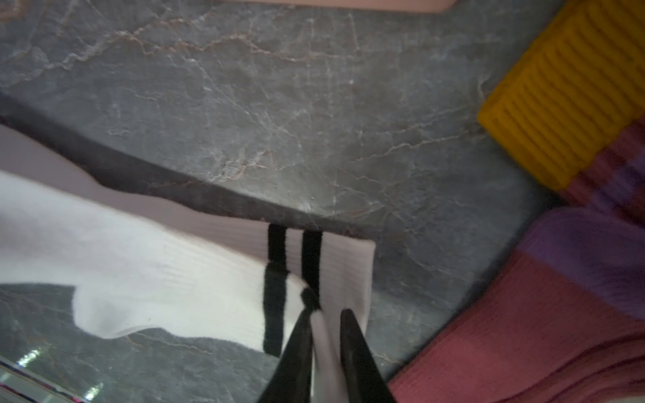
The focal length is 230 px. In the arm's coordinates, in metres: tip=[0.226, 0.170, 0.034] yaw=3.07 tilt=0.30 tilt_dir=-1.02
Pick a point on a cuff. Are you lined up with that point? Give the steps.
Cuff: pixel (334, 272)
Spot straight below the gripper: (325, 324)
Offset right in the picture: about 0.001 m
Offset up in the picture: about 0.012 m
Picture right, in the arm's axes = (cos(yaw), sin(yaw)) = (cos(3.07), sin(3.07)) = (-0.997, 0.072)
Picture up, in the arm's axes = (-sin(yaw), cos(yaw)) = (-0.072, -0.997)
Move = offset right * picture right + offset up * picture up = 0.001 * (-0.997, 0.072) + 0.012 * (-0.072, -0.997) = (-0.002, -0.012) m
New position = tip + move = (0.226, 0.170) + (-0.002, -0.012) = (0.224, 0.158) m
Distance to move = sqrt((-0.002)^2 + (-0.012)^2) = 0.012 m
Lined up (within 0.02 m)? 0.012 < 0.02, so yes
